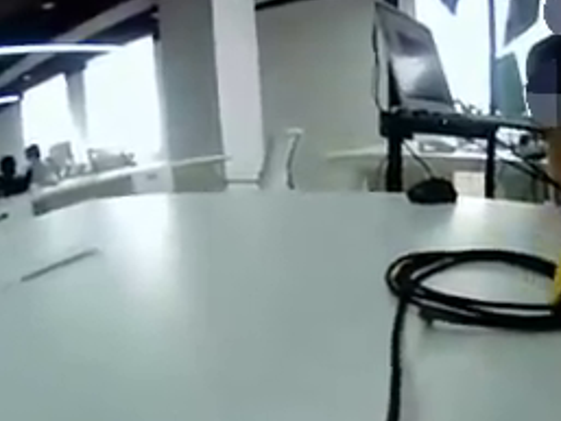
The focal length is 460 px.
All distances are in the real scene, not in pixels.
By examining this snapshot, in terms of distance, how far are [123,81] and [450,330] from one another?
6.18 meters

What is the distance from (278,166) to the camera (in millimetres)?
3276

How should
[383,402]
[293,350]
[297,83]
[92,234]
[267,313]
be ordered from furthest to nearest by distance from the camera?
[297,83] → [92,234] → [267,313] → [293,350] → [383,402]

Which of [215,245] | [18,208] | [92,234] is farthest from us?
[18,208]

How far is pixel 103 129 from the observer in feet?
19.54

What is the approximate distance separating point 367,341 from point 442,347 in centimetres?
4.2

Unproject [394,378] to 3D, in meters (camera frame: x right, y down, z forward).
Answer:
(0.052, 0.075, 0.197)

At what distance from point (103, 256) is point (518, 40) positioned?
64.55 inches

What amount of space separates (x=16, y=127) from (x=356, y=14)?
5246 mm

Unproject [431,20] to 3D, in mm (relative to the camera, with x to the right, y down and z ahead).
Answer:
(1470, -2063, 4426)

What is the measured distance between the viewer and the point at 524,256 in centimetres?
36.3

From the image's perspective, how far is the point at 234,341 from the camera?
0.878 ft

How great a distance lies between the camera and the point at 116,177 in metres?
3.07

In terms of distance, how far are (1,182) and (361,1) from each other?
3.95 metres

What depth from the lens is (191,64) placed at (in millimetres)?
4392

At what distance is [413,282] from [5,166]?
12.527 feet

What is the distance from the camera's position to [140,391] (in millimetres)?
217

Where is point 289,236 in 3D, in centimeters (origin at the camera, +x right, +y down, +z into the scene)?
(1.0, 3.0, 53.2)

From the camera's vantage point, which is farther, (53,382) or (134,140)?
(134,140)

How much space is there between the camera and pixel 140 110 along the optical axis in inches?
222.34

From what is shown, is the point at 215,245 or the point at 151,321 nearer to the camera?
the point at 151,321

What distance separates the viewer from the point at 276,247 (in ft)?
1.61

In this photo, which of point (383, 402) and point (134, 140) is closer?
point (383, 402)
